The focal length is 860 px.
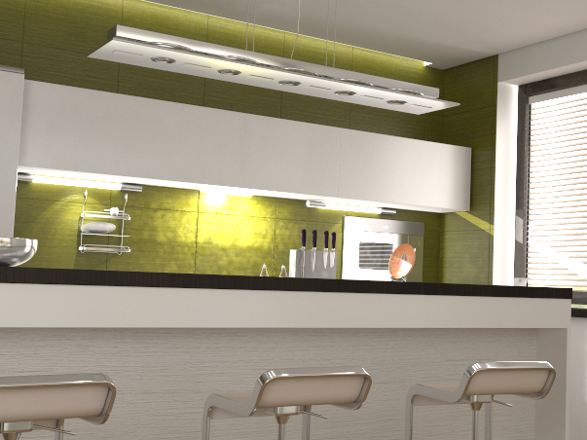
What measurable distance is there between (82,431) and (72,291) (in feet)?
1.83

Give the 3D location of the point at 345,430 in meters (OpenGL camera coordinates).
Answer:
(0.22, -0.91, -3.72)

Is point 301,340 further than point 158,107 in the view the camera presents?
No

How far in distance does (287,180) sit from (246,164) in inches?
10.9

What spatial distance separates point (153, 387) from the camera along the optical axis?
3316mm

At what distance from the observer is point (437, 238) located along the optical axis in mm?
6047

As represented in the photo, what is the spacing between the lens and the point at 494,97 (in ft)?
18.6

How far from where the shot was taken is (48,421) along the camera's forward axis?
8.87 feet

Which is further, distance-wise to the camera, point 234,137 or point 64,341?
point 234,137

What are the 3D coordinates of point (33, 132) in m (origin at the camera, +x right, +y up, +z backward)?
(-1.28, 0.43, -4.40)

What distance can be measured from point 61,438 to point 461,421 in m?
2.03

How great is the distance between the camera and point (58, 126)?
446 centimetres

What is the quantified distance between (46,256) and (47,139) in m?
0.68

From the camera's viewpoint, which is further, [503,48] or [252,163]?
[503,48]

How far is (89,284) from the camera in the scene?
300 cm

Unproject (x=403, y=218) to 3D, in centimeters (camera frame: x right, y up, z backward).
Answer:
(76, 1, -591)

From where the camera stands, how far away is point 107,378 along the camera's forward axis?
7.82 ft

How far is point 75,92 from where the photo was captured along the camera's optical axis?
4.51 m

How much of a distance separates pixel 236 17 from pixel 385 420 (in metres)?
2.60

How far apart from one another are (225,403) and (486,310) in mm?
1539

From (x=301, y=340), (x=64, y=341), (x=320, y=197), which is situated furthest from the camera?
(x=320, y=197)

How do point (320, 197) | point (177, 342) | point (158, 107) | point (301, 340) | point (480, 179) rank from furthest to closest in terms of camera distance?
point (480, 179)
point (320, 197)
point (158, 107)
point (301, 340)
point (177, 342)

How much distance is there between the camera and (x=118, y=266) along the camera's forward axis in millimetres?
4929
